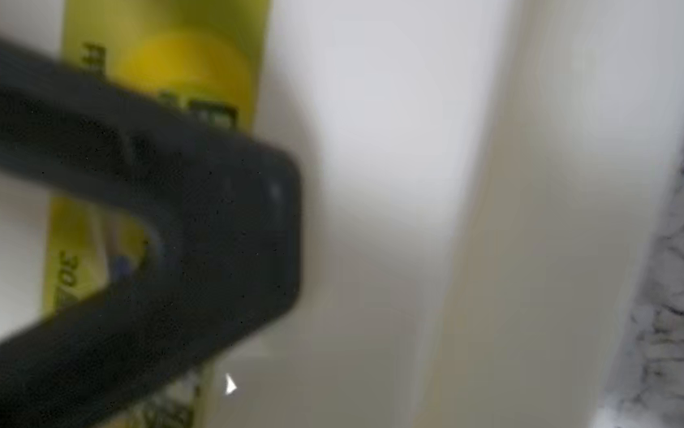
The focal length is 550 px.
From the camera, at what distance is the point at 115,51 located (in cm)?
5.9

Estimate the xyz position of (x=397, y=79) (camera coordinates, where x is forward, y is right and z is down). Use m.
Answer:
(0.054, 0.005, -0.012)

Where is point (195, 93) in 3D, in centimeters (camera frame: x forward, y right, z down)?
(5.7, -1.6, -1.2)

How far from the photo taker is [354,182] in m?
0.06

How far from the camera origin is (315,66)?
5.6 centimetres

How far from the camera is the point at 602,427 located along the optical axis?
0.453 ft

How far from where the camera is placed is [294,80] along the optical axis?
57mm

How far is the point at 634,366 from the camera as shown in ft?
0.44

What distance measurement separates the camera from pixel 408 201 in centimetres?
5.5

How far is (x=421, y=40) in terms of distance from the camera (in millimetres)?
54

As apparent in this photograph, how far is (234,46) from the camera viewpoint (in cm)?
5.7
